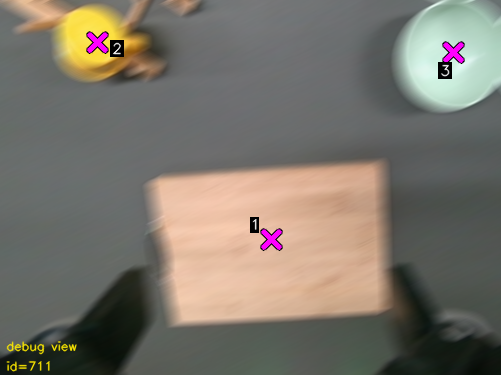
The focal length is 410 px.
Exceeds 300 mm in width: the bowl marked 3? no
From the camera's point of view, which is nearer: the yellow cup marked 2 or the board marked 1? the yellow cup
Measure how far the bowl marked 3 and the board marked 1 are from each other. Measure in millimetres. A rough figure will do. 365 mm
